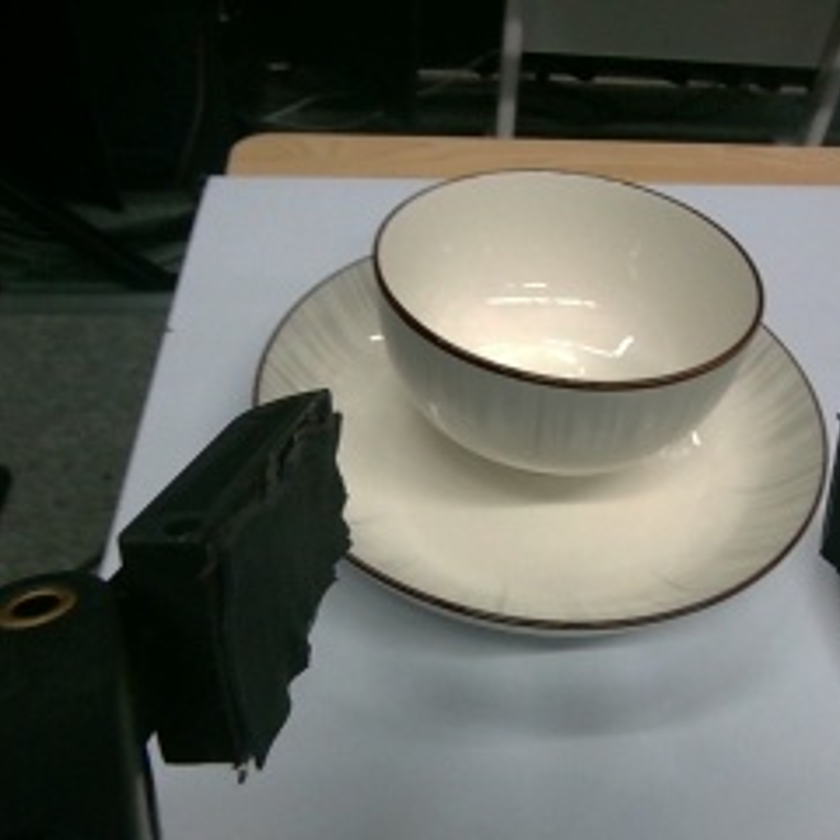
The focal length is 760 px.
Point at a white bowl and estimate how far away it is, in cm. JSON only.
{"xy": [572, 292], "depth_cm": 28.8}
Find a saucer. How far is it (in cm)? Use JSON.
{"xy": [516, 551], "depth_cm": 22.6}
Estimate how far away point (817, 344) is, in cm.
32.3
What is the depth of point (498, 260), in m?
0.276
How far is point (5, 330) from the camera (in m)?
1.186
